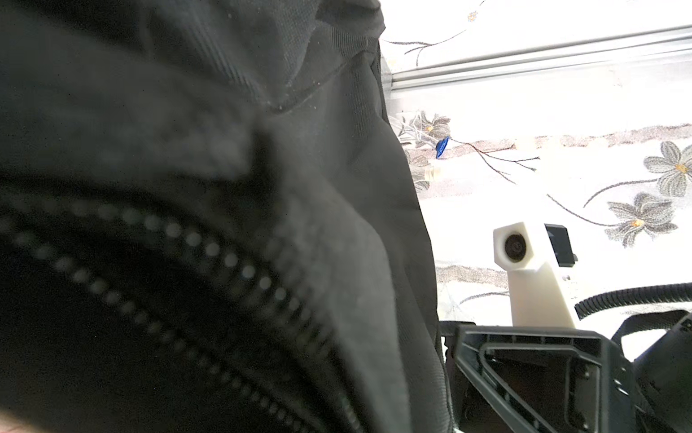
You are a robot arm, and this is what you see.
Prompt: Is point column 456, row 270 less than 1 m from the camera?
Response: yes

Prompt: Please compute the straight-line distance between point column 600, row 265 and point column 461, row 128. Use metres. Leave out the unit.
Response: 0.356

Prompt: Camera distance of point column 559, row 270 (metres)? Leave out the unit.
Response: 0.212

